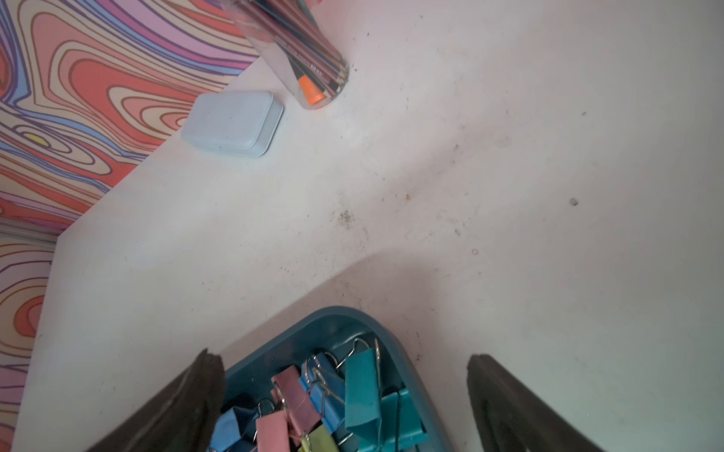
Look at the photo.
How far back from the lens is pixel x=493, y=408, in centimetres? Approximately 8.0 centimetres.
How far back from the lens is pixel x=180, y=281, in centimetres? Approximately 36.9 centimetres.
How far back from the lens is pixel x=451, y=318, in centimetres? Approximately 20.9 centimetres.
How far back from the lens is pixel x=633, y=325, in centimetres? Approximately 16.4 centimetres.
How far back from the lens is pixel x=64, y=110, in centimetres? Approximately 46.5 centimetres.
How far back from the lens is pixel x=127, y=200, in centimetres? Approximately 52.2 centimetres.
